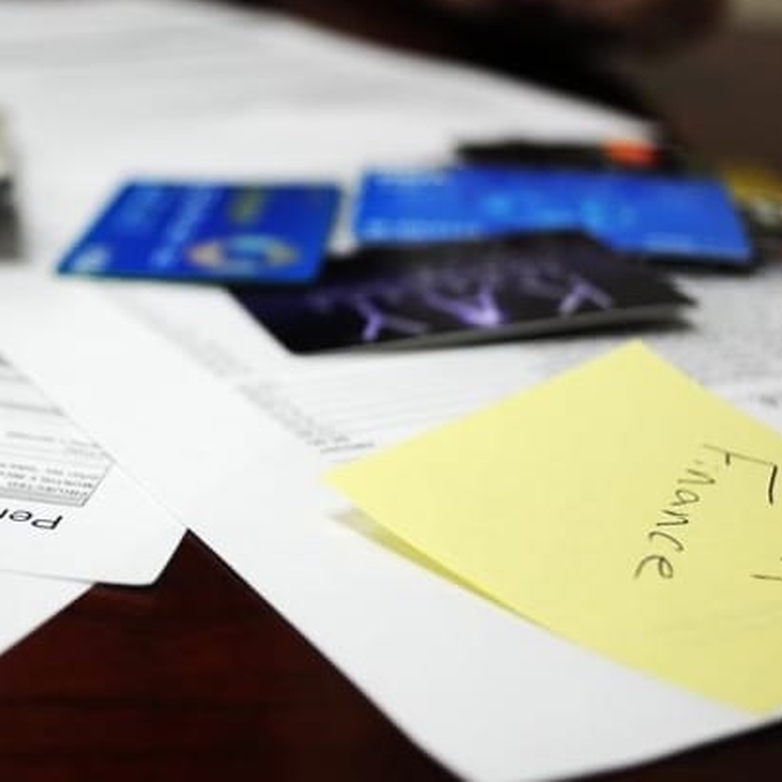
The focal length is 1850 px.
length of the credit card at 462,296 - 7.9 cm
